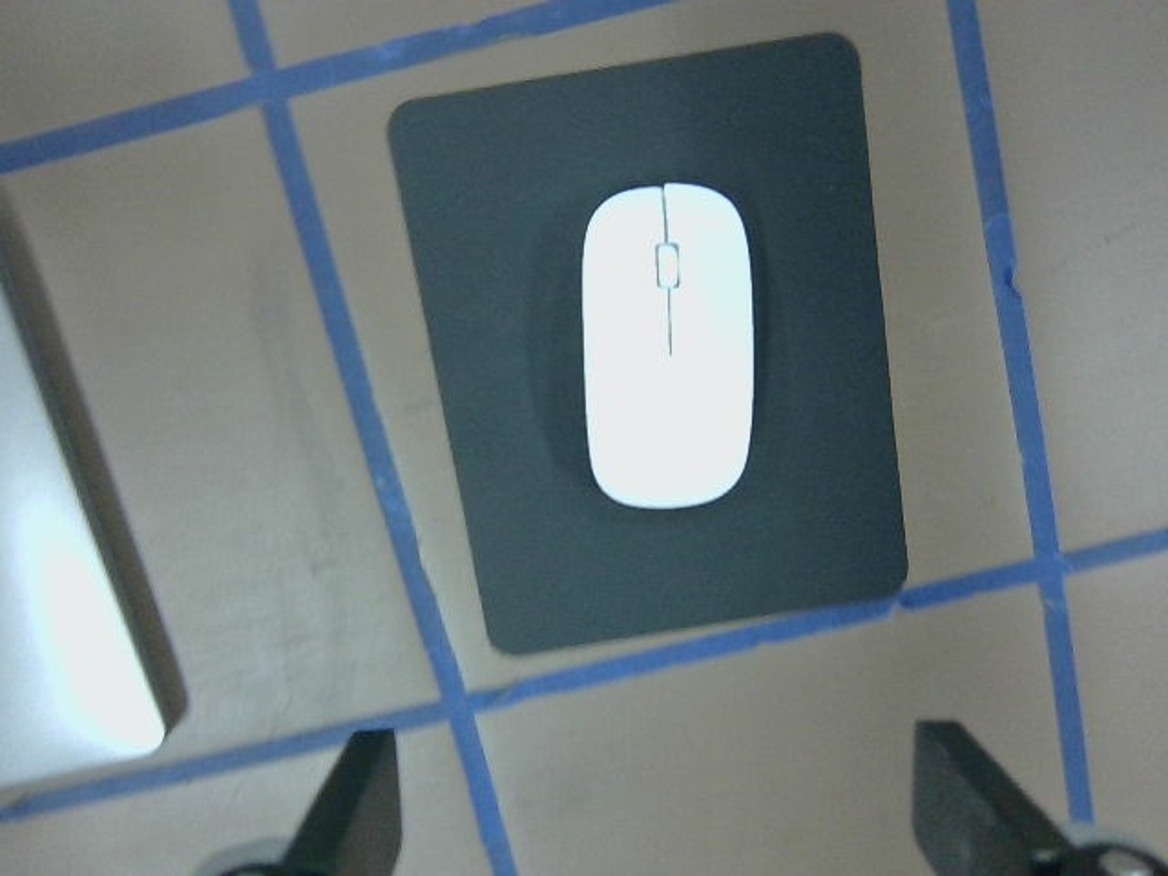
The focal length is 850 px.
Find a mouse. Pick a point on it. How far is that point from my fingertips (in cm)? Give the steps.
Where the fingertips would meet: pixel (650, 743), depth ~ 16.0 cm
Mouse: pixel (667, 292), depth ~ 29.5 cm
Forward = object depth - fingertip depth = 29.5 - 16.0 = 13.5 cm
Right of the fingertips ~ 1.6 cm
Down from the fingertips ~ -10.8 cm
Total distance = sqrt(forward**2 + right**2 + down**2) = sqrt(13.5**2 + 1.6**2 + (-10.8)**2) = 17.4 cm
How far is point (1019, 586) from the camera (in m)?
0.331
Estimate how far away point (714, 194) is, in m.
0.294
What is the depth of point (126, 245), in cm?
29.8
